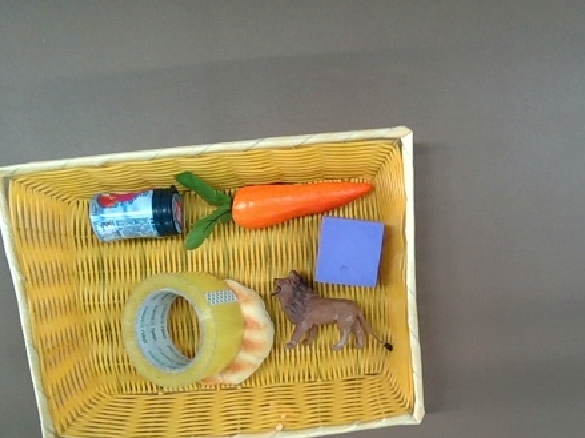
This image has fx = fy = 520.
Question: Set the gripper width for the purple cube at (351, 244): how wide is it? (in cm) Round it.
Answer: About 6 centimetres

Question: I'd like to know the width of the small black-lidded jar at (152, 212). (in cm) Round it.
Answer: About 4 centimetres

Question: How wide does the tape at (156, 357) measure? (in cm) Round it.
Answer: About 12 centimetres

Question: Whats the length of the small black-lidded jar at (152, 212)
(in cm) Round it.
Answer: About 8 centimetres

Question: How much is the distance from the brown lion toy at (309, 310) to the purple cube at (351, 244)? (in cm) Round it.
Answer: About 9 centimetres

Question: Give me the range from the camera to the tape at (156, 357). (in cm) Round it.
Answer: About 52 centimetres

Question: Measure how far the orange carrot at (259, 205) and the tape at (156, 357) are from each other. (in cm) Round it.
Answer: About 18 centimetres

